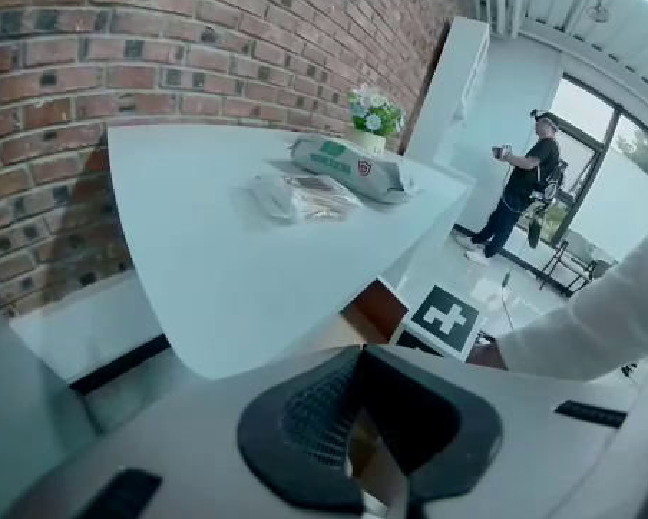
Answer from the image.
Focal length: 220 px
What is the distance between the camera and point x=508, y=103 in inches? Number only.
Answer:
63.7
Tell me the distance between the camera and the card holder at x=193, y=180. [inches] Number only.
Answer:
not in the image
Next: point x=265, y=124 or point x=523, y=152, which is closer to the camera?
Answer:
point x=265, y=124
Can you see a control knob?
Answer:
no
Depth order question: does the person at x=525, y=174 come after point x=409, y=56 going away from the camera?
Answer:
yes
